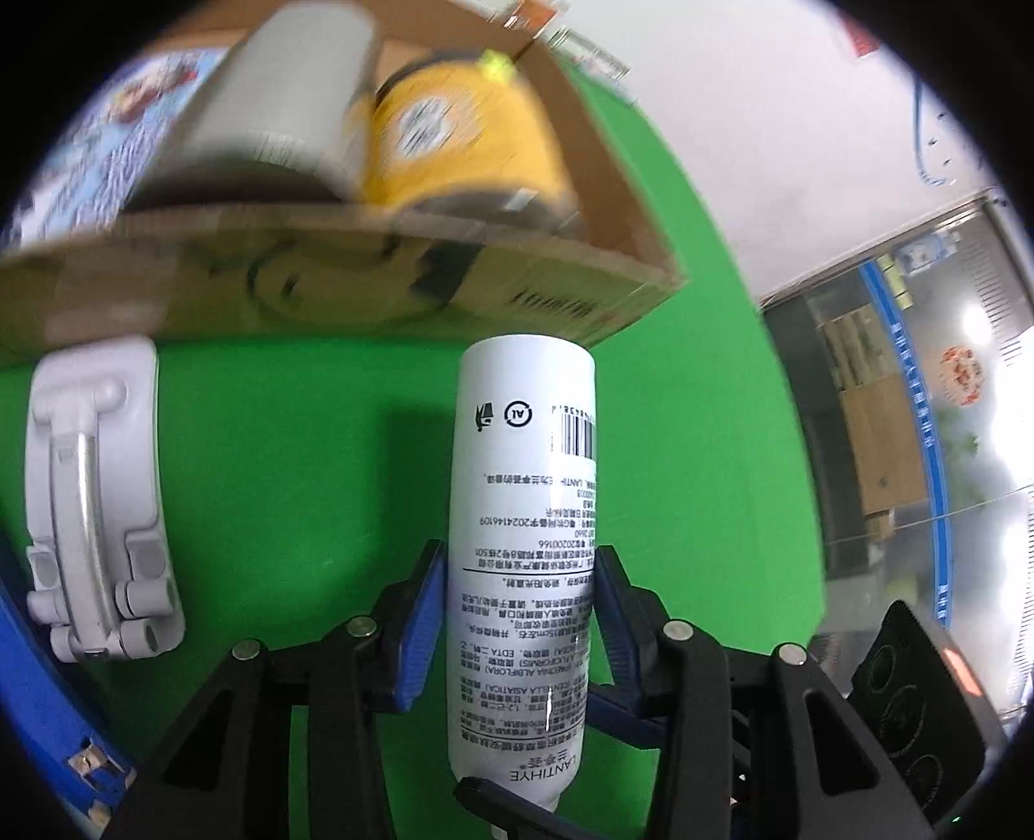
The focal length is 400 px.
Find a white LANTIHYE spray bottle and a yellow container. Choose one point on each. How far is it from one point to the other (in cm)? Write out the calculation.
White LANTIHYE spray bottle: at (522, 517), depth: about 9.8 cm
Yellow container: at (464, 141), depth: about 10.4 cm
Gap across the image: about 12.1 cm
Depth gap = 10.4 - 9.8 = 0.6 cm
Distance = sqrt(gap across the image^2 + depth gap^2) = sqrt(12.1^2 + 0.6^2) = 12.1 cm
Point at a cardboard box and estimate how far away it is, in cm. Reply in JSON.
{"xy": [271, 273], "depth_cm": 9.4}
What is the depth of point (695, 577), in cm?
25.1
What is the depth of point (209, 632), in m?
0.095
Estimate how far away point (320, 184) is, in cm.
8.1
